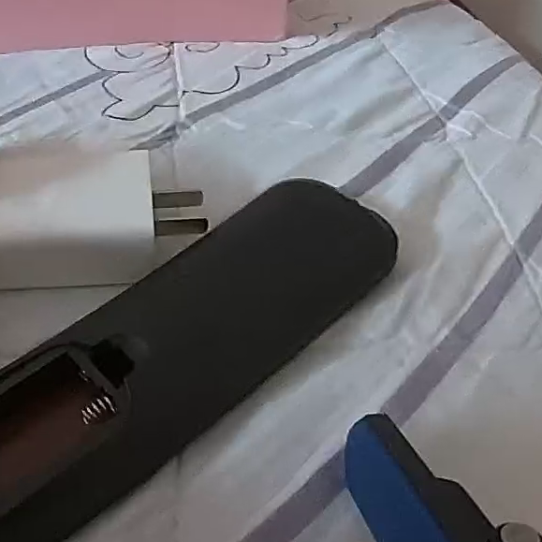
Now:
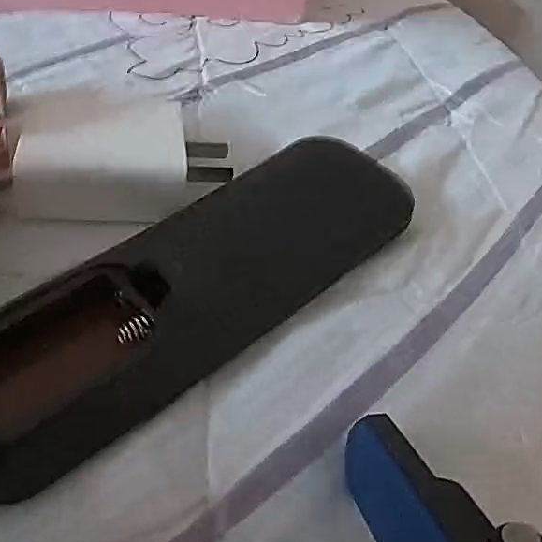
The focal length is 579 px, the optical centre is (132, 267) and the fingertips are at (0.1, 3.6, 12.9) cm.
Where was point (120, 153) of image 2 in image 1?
[85, 214]
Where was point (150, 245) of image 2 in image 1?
[118, 315]
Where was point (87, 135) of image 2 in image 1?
[51, 196]
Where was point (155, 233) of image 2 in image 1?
[127, 298]
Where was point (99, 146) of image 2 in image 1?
[64, 208]
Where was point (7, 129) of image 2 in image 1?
out of view
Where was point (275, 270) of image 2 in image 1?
[248, 333]
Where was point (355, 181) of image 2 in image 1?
[333, 225]
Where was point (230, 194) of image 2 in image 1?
[201, 252]
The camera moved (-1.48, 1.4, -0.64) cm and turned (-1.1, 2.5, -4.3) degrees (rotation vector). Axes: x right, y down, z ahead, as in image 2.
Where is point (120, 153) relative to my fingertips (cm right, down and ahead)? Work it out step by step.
Same point in image 1: (85, 214)
Lens distortion: small
With the camera's turn undone = (85, 214) rotated by (1.1, -2.5, 4.3) degrees = (64, 198)
Shift in x = 64 − 120 = -56 px
Pixels from centre = 64 − 132 = -68 px
Depth = (focal length × move right − pixels from centre × move ahead) ÷ shift = (579 × (-1.48) − (-68) × (-0.64)) ÷ (-56) = (-856.92 − 43.52) ÷ (-56) = -900.44 ÷ (-56) = 16.1 cm
Right of the camera = (x − centre x) × depth ÷ focal length = (120 − 132) × 16.1 ÷ 579 = -0.3 cm
Down from the camera = (y − centre y) × depth ÷ focal length = (153 − 267) × 16.1 ÷ 579 = -3.2 cm
Offset = (right, down, depth) − fingertips = (-0.3, -3.2, 16.1) − (0.1, 3.6, 12.9) = (-0.4, -6.8, 3.2) cm
Between the fingers? no
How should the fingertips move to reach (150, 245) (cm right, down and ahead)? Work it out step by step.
Same point in image 1: (118, 315)
Lens distortion: small
With the camera's turn undone = (118, 315) rotated by (1.1, -2.5, 4.3) degrees = (90, 302)
Shift in x = 90 − 150 = -60 px
Pixels from centre = 90 − 132 = -42 px
Depth = (focal length × move right − pixels from centre × move ahead) ÷ shift = (579 × (-1.48) − (-42) × (-0.64)) ÷ (-60) = (-856.92 − 26.88) ÷ (-60) = -883.8 ÷ (-60) = 14.7 cm
Right of the camera = (x − centre x) × depth ÷ focal length = (150 − 132) × 14.7 ÷ 579 = 0.5 cm
Down from the camera = (y − centre y) × depth ÷ focal length = (245 − 267) × 14.7 ÷ 579 = -0.6 cm
Offset = (right, down, depth) − fingertips = (0.5, -0.6, 14.7) − (0.1, 3.6, 12.9) = (0.4, -4.2, 1.8) cm
Between the fingers? no
